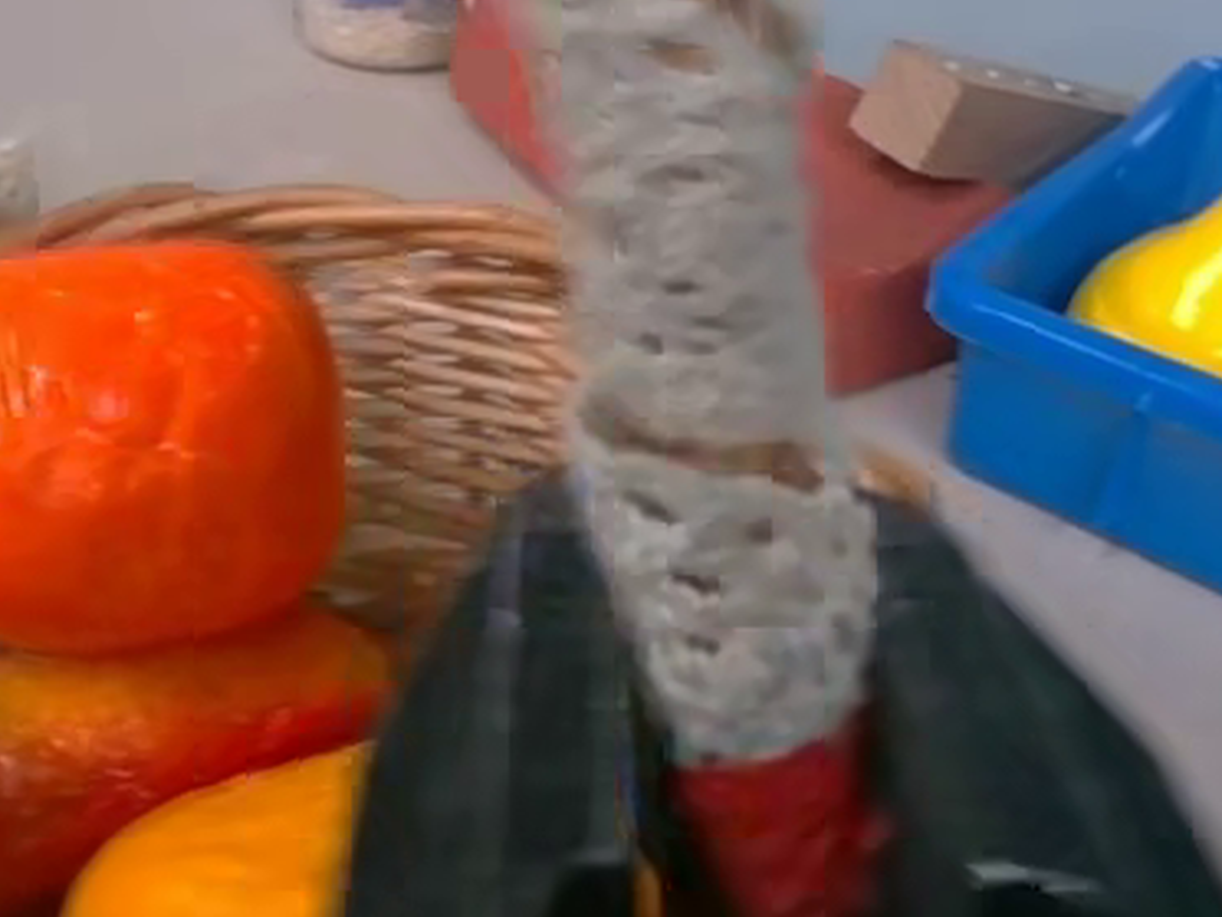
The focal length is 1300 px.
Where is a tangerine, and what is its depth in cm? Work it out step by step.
Location: (106, 422)
Opposite edges: (101, 248), (101, 652)
Apparent span = 652 - 248 = 404 px
Actual span ≈ 5.7 cm
Distance from the camera = focal length × actual span / apparent span = 1300 × 5.7 / 404 = 18.3 cm
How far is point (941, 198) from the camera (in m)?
0.41
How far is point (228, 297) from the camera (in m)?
0.18
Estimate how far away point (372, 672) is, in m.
0.21
